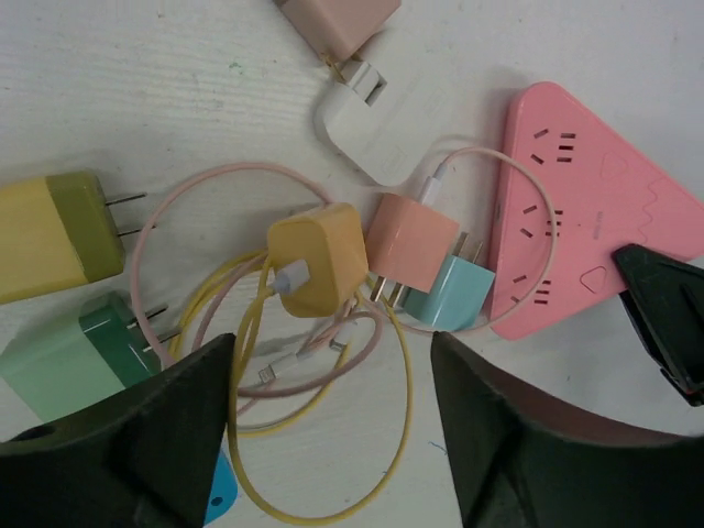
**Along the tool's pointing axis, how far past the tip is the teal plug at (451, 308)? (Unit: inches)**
2.6

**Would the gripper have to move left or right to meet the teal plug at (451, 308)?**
right

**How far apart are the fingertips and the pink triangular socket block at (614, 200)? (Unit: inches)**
7.3

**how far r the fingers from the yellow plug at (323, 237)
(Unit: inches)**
1.4

